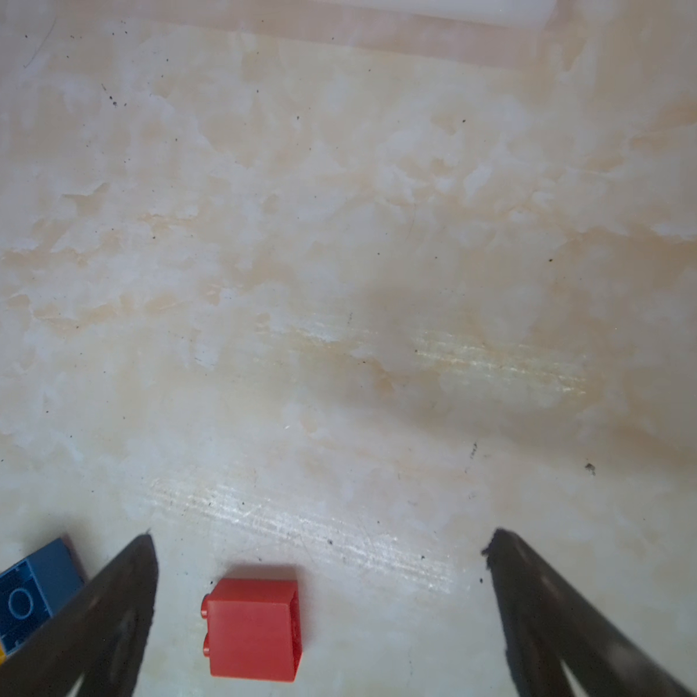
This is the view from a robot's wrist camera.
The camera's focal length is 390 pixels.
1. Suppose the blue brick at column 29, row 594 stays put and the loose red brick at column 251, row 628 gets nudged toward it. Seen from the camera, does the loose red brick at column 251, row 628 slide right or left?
Left.
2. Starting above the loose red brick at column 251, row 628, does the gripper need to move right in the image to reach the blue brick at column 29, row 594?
No.
